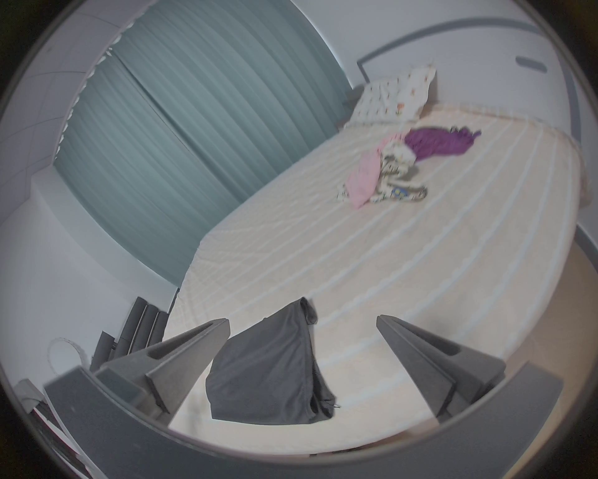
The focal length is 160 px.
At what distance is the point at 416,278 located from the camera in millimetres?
253

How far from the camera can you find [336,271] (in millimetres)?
369

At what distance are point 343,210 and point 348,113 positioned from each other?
1.535 m

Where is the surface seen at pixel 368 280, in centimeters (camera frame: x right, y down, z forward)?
(14.4, 8.2, 30.9)

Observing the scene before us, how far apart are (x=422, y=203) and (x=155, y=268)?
283.5cm

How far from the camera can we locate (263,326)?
0.349 m

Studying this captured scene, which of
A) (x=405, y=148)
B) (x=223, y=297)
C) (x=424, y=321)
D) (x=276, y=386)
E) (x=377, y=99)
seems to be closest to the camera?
(x=424, y=321)

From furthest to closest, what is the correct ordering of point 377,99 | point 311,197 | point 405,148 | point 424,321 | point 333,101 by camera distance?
point 333,101 → point 377,99 → point 311,197 → point 405,148 → point 424,321

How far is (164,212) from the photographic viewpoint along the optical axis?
4.907 ft

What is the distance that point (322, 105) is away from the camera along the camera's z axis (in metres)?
1.292

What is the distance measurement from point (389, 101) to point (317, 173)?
64.2 cm

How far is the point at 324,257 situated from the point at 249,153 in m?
1.420

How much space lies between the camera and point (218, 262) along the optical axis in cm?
80.2

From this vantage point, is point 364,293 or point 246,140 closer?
point 364,293

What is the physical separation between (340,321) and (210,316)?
496 mm

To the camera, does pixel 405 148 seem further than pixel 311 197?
No

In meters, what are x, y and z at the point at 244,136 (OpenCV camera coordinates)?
(-0.497, -0.961, 1.297)

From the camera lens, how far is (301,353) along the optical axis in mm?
267

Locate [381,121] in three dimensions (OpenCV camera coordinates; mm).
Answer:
(497, -712, 767)

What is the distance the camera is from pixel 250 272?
57.0 cm

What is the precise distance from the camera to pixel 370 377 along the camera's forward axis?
0.192 meters

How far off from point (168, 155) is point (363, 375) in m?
1.994

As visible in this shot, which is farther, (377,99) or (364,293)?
(377,99)
